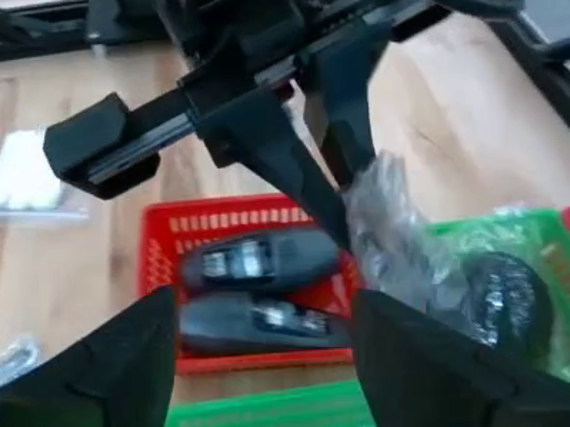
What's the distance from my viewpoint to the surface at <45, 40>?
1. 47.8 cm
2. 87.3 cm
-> 1
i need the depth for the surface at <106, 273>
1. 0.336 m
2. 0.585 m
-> 1
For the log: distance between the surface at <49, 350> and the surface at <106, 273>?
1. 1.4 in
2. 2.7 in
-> 2
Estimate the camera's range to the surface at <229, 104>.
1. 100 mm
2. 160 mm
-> 2
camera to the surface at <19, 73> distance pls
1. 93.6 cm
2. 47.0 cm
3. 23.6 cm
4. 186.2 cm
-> 2
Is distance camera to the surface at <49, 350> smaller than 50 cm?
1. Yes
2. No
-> 1
